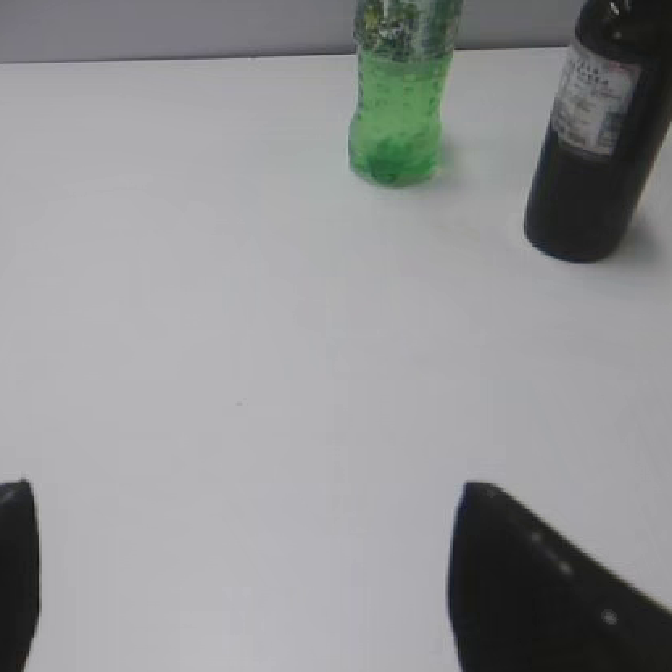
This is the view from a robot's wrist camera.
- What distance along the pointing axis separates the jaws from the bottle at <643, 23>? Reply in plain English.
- To be level with the bottle at <643, 23>, the gripper must still advance 30.5 centimetres.
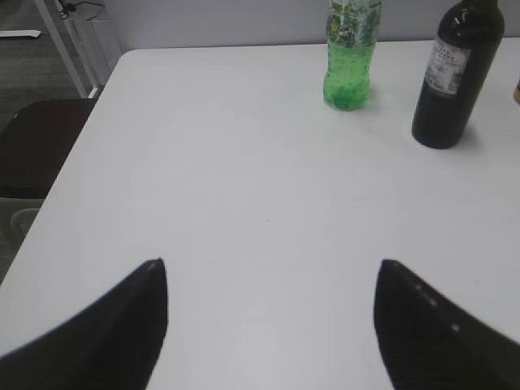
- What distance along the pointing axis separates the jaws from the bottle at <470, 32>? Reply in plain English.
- To be level with the bottle at <470, 32>, the gripper must still advance 30.5 centimetres.
